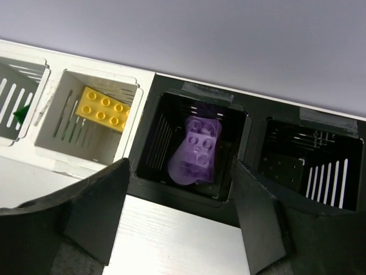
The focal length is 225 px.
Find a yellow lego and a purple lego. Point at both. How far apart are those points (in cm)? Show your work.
Yellow lego: pixel (103, 108), depth ≈ 24.6 cm
Purple lego: pixel (197, 150), depth ≈ 22.2 cm
Offset across the image ≈ 11.1 cm
Depth offset = 24.6 - 22.2 = 2.4 cm
Distance = √(offset across the image² + depth offset²) = √(11.1² + 2.4²) = 11.4 cm
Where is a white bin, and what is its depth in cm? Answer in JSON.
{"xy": [141, 97], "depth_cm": 19.7}
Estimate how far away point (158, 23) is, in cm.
24.7
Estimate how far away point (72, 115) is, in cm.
23.4
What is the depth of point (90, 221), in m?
0.094
